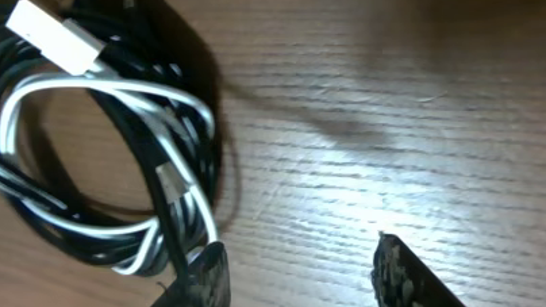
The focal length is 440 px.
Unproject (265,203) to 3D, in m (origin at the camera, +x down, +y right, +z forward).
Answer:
(0.019, -0.003, 0.167)

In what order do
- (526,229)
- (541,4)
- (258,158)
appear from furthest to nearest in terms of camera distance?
(258,158) → (526,229) → (541,4)

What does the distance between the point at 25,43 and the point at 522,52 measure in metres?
0.162

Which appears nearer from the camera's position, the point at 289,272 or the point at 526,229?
the point at 526,229

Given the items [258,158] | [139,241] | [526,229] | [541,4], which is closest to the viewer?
[541,4]

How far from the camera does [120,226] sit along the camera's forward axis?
0.188 meters

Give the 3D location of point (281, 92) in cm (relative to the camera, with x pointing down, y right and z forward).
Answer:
(-2.1, 0.3, 14.7)

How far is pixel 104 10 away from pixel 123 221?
9.1 centimetres

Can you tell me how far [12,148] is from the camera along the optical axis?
0.596 ft

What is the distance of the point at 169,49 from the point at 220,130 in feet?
0.112

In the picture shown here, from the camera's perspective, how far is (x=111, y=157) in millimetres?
187

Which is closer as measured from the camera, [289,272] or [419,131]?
[419,131]

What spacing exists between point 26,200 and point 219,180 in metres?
0.087

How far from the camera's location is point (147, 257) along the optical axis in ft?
0.596

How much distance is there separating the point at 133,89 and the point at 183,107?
1.8 cm

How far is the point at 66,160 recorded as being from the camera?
0.649ft

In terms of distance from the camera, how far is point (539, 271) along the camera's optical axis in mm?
138

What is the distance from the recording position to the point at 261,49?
0.144m

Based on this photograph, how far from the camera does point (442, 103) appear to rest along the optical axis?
0.424 ft

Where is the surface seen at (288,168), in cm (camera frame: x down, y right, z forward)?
(0.5, 0.6, 15.8)

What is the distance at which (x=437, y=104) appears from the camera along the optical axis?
130 mm

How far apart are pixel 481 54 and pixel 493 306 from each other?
0.086 metres

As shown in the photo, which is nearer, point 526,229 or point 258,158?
point 526,229
